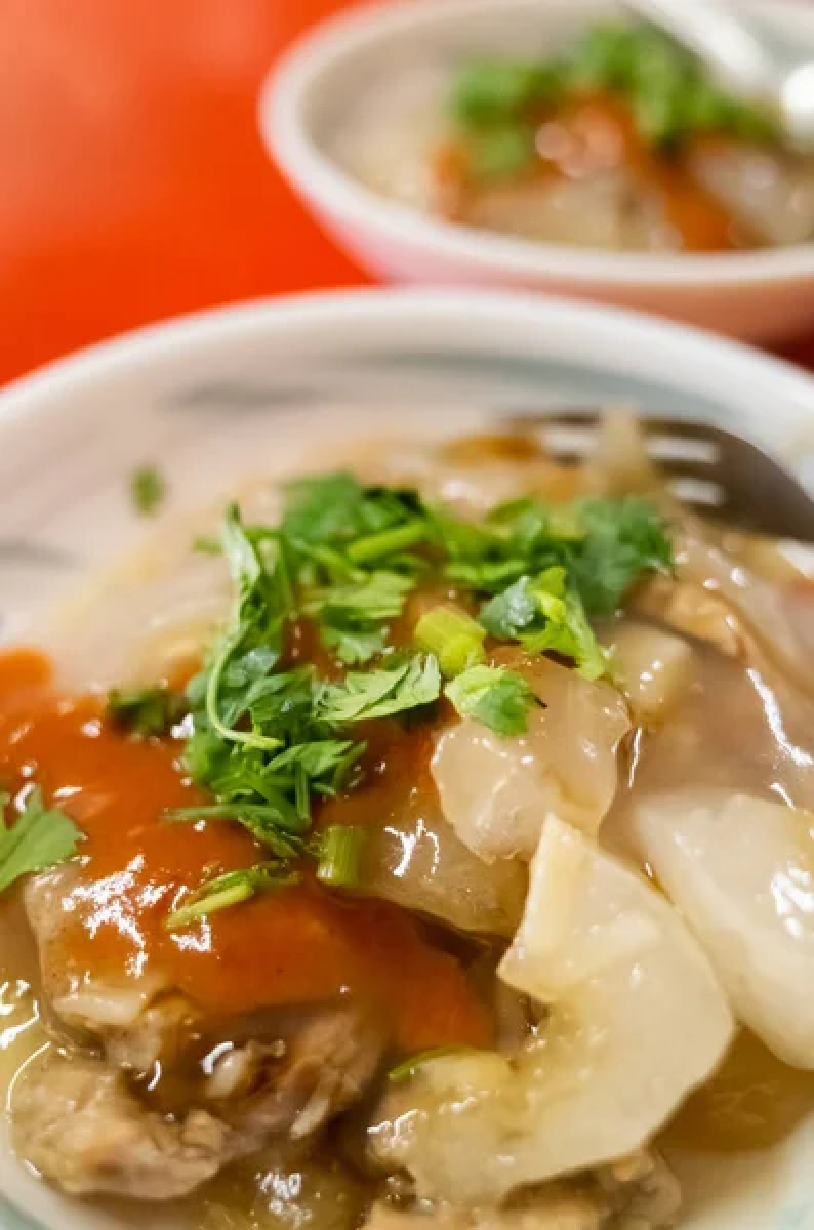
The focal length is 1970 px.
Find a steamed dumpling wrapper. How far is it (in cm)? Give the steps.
Location: (577, 1046)
Opposite edges: (445, 1198), (667, 903)
Span in pixels = sqrt((667 - 445)^2 + (1198 - 903)^2) = 369 px
Physical span ≈ 4.2 cm
Distance from the camera = focal length * physical span / span in pixels = 1970 * 4.2 / 369 = 22.4 cm
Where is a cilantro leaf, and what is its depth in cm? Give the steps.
Location: (228, 892)
Opposite edges: (165, 919), (294, 872)
Span in pixels = sqrt((294 - 165)^2 + (919 - 872)^2) = 137 px
Physical span ≈ 1.6 cm
Distance from the camera = focal length * physical span / span in pixels = 1970 * 1.6 / 137 = 23.0 cm
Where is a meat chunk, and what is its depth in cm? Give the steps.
Location: (206, 1120)
Opposite edges: (17, 1149), (378, 1062)
Span in pixels = sqrt((378 - 17)^2 + (1149 - 1062)^2) = 371 px
Physical span ≈ 4.2 cm
Distance from the camera = focal length * physical span / span in pixels = 1970 * 4.2 / 371 = 22.3 cm
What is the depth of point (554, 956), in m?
0.223
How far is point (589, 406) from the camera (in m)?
0.312
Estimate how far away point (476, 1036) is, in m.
0.230
